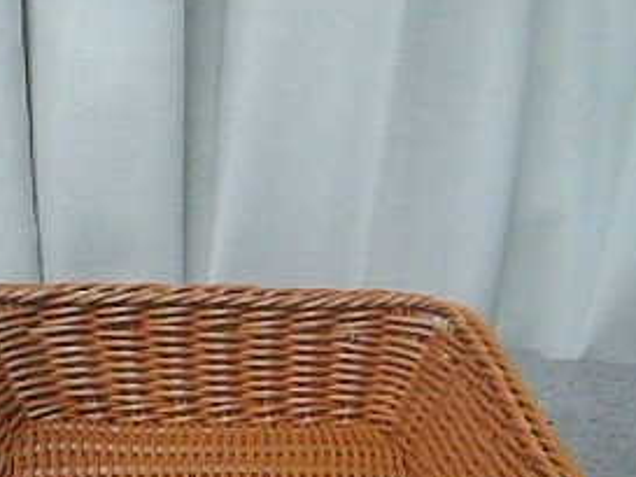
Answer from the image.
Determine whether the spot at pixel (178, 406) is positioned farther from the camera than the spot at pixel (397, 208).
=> no
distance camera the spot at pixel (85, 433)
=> I'd say 50.2 centimeters.
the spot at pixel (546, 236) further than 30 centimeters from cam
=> yes
